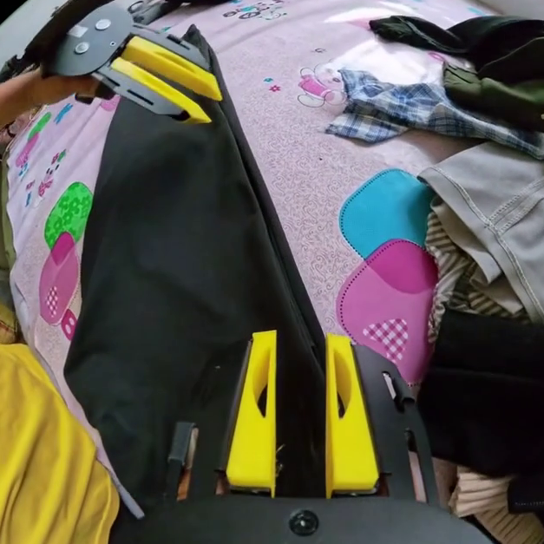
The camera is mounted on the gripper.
The spot at pixel x=186, y=138 — depth? Roughly is fine.
=> approx. 30 centimetres
Distance from the spot at pixel x=350, y=281 to the spot at pixel x=496, y=422? Roughly is fine.
=> approx. 19 centimetres
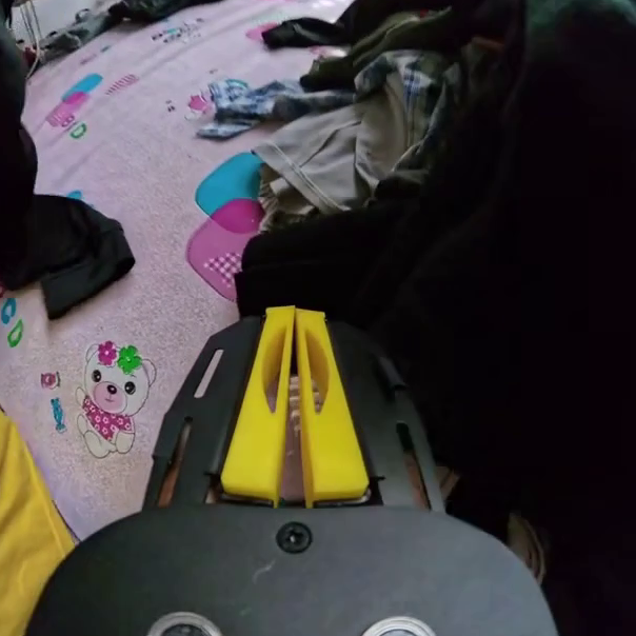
The spot at pixel x=178, y=136 — depth? Roughly is fine.
=> approx. 39 centimetres
Distance from the spot at pixel x=40, y=280 to the spot at pixel x=319, y=120? Roughly is fine.
=> approx. 44 centimetres
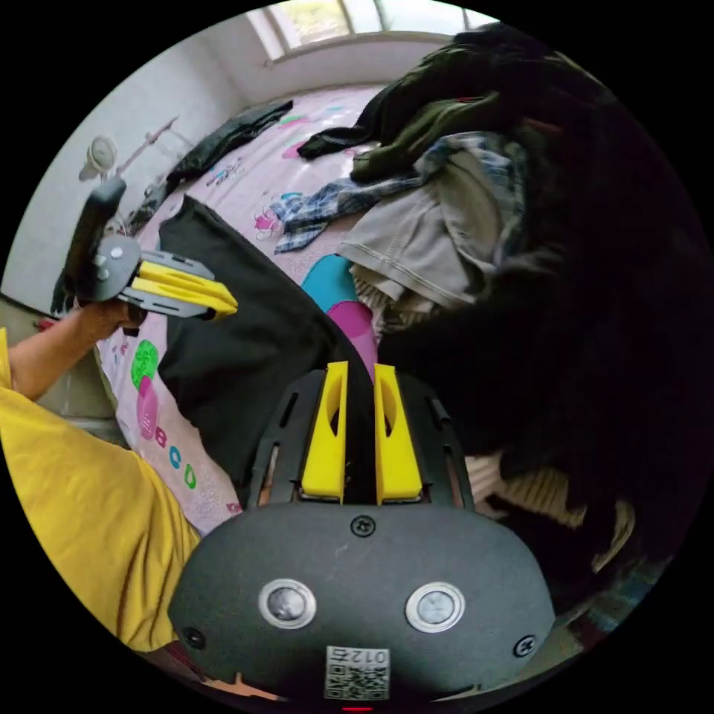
The spot at pixel x=301, y=205 — depth? Roughly is fine.
=> approx. 30 centimetres
Distance from the spot at pixel x=411, y=204 to the spot at pixel x=351, y=227? Roughly is fine.
=> approx. 12 centimetres
